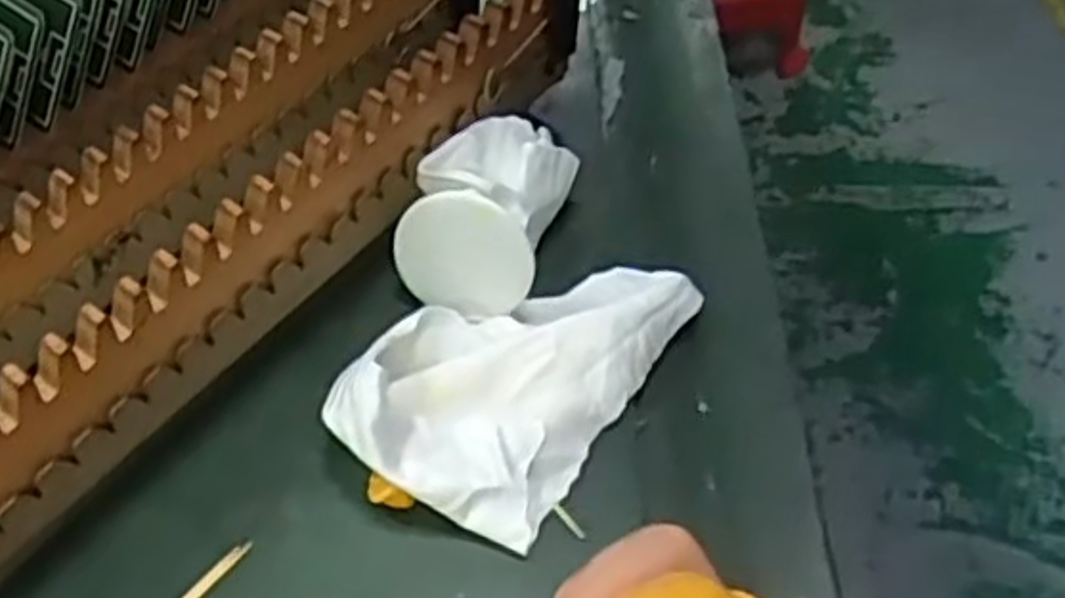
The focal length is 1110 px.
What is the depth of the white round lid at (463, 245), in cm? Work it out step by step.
Edge pixels: (392, 253), (534, 253)
Actual size ≈ 5.2 cm
Size in the image = 534 - 392 = 142 px
Depth = focal length · actual size / size in the image = 1110 · 5.2 / 142 = 40.6 cm
